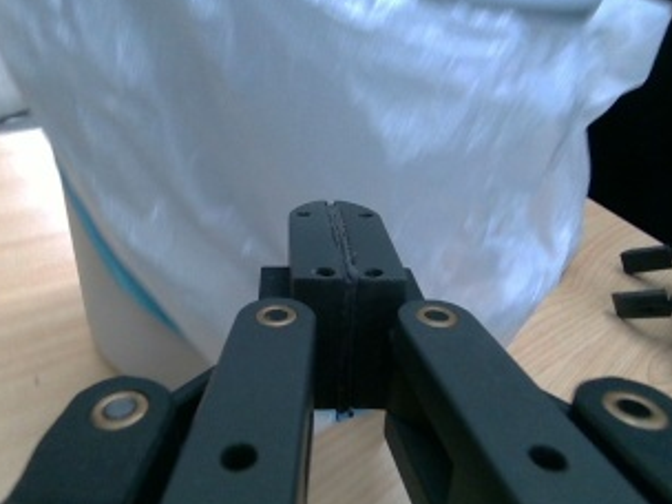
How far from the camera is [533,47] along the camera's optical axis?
0.127 m

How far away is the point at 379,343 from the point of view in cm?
8.9

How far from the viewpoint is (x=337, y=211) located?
12.5cm

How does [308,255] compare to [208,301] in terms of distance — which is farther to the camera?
[208,301]

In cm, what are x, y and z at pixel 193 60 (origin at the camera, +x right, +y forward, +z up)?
(-3.8, 12.6, 5.1)

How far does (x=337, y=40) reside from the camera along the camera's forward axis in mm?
112

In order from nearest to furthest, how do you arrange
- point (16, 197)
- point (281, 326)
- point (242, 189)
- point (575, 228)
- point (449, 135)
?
point (281, 326)
point (449, 135)
point (242, 189)
point (575, 228)
point (16, 197)

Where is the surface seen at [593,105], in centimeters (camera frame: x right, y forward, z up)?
(9.0, 17.4, 5.2)

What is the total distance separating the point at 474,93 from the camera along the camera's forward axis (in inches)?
4.84

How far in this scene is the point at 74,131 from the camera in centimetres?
14.0

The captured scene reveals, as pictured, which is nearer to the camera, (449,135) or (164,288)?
(449,135)

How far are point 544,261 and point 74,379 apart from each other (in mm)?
256

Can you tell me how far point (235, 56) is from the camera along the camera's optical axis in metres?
0.119

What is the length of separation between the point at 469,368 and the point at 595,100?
0.148m

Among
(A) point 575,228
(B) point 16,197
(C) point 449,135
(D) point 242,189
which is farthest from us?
(B) point 16,197

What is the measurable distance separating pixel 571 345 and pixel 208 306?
0.344 meters

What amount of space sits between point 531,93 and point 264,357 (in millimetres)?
105

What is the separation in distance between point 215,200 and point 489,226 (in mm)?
86

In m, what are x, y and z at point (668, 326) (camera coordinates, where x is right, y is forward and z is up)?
(0.300, 0.457, -0.067)

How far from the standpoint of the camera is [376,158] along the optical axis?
0.407 ft

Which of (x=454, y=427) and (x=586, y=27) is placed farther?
(x=586, y=27)

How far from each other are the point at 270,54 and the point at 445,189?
58 mm

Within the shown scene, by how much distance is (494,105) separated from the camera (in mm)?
126
